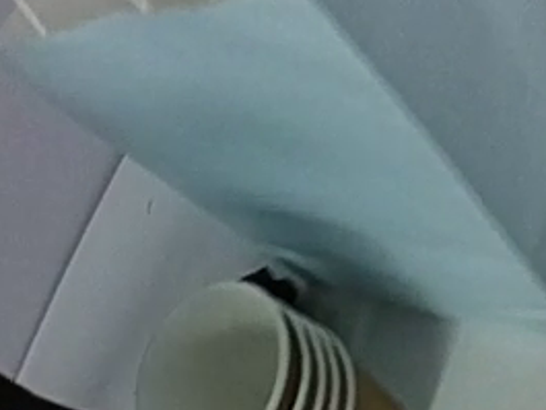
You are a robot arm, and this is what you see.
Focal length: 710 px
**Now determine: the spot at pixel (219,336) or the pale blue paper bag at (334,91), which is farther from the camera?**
the spot at pixel (219,336)

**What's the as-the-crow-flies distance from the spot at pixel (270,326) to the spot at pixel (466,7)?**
15.9 centimetres

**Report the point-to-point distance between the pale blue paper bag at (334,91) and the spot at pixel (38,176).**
53.0 centimetres

